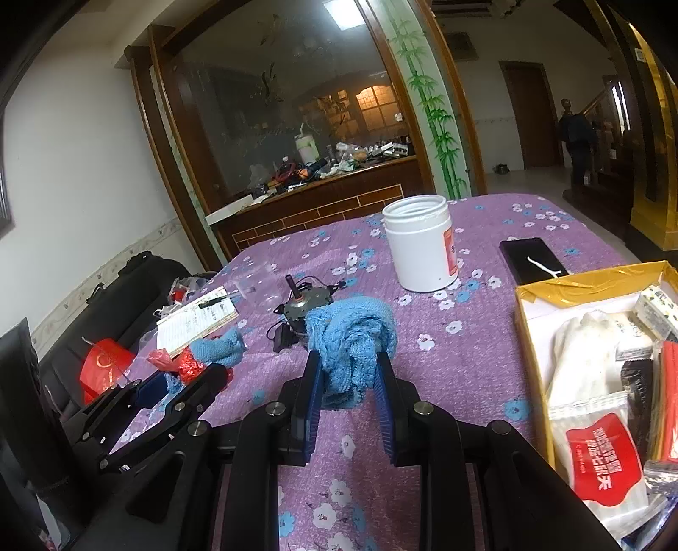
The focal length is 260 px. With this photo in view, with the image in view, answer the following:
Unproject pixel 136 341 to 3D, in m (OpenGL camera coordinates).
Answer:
(-1.002, -0.239, -0.937)

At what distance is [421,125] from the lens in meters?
1.018

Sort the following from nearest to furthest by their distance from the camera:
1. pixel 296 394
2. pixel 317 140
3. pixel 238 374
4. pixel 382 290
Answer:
pixel 296 394 → pixel 238 374 → pixel 382 290 → pixel 317 140

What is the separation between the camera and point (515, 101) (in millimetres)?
2766

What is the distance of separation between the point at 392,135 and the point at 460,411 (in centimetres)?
123.4

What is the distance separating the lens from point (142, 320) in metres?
1.014

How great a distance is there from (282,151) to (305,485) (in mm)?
1464

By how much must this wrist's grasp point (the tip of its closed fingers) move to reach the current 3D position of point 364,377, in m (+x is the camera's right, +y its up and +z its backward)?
(0.007, -0.001, 0.018)

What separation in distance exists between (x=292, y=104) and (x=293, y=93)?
0.211ft

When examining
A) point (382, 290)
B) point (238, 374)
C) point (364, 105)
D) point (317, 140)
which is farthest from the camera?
point (317, 140)

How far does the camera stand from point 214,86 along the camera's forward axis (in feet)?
3.398

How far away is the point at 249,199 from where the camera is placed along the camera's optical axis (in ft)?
4.470

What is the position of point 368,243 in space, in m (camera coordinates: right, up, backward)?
(0.044, 0.092, -0.491)

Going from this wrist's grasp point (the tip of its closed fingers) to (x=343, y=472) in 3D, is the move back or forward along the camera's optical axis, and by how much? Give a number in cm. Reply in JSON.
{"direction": "forward", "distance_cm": 3.0}

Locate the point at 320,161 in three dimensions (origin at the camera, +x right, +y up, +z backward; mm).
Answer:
(-128, 655, -1190)

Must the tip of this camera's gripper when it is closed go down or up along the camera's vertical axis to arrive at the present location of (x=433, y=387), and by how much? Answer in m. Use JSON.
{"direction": "down", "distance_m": 0.044}

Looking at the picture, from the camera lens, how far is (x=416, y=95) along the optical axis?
3.057 feet

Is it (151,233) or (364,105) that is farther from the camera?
(151,233)

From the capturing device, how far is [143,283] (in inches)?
42.85

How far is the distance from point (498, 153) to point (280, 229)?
410.6cm

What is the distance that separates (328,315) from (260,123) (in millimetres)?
1480

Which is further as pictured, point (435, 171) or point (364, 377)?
point (435, 171)

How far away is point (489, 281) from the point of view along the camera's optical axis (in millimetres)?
292

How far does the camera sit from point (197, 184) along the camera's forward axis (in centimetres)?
126.1

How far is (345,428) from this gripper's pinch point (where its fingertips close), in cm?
9.9

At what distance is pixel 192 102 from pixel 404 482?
1899 mm

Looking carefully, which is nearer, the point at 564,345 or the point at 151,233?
the point at 564,345
